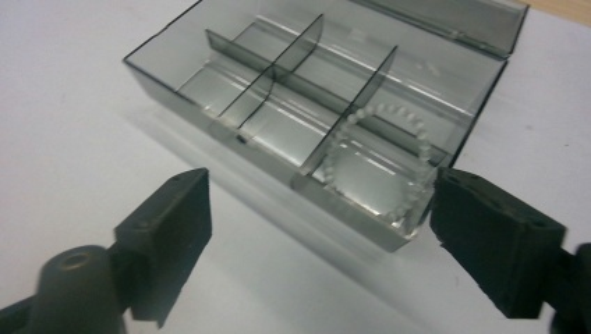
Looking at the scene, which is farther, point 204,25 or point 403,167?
point 204,25

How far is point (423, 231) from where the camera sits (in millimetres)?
169

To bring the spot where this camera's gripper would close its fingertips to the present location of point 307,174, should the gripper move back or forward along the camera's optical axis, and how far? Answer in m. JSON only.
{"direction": "forward", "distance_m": 0.027}

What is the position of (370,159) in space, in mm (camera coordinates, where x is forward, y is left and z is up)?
(187, -46, 4)

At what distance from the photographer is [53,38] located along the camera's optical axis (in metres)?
0.253

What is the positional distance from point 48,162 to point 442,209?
0.761ft

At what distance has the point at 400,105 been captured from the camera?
20.7 centimetres

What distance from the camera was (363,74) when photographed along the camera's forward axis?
0.220 metres

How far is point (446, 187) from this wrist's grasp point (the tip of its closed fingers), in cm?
4.3

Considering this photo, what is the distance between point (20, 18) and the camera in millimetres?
266

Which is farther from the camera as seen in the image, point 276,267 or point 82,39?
point 82,39

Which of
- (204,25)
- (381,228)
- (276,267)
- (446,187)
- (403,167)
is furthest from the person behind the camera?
(204,25)

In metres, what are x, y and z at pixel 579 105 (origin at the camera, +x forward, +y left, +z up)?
(0.206, -0.194, 0.042)

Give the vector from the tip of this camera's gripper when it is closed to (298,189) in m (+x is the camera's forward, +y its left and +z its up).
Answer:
(0.053, 0.007, -0.006)

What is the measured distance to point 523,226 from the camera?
0.207 ft

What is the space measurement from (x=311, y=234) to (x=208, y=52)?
155 millimetres

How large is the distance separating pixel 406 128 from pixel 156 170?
0.525 ft

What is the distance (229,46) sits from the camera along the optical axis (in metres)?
0.213

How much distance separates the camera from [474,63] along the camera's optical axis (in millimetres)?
186

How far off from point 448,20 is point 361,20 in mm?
90

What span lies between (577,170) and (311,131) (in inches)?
6.47

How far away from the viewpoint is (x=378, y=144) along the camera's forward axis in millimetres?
190

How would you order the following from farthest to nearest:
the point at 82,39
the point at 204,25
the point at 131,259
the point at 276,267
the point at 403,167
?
the point at 82,39 → the point at 204,25 → the point at 403,167 → the point at 276,267 → the point at 131,259

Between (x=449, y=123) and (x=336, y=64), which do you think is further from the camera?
(x=336, y=64)

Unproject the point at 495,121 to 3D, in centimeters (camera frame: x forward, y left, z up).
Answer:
(20.2, -13.4, 3.0)

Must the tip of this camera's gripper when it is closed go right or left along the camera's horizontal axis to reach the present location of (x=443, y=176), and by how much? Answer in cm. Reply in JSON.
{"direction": "right", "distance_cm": 3.5}

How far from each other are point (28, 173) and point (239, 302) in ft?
0.529
